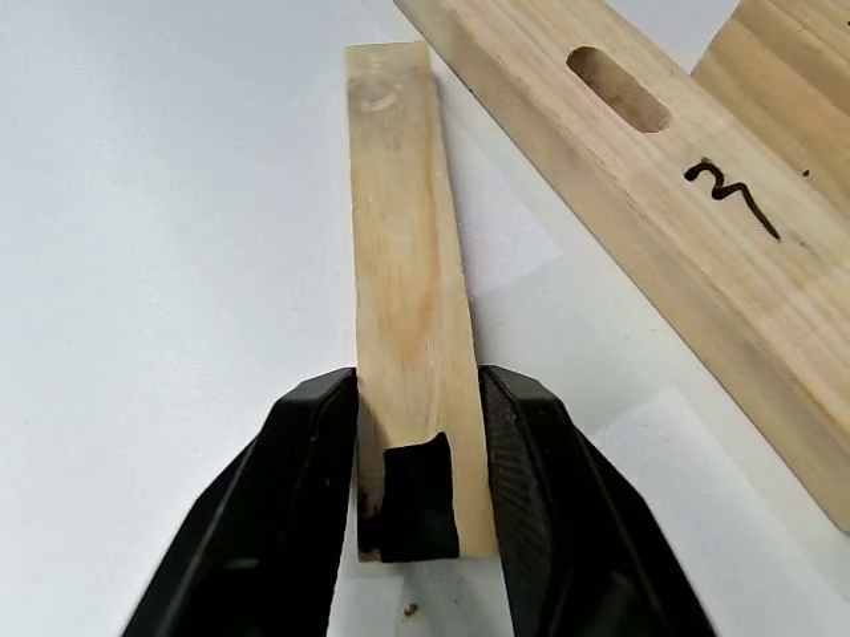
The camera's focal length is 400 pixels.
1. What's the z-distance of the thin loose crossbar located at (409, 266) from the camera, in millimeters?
It's about 102 mm away.
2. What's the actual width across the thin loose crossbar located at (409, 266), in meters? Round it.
roughly 0.03 m
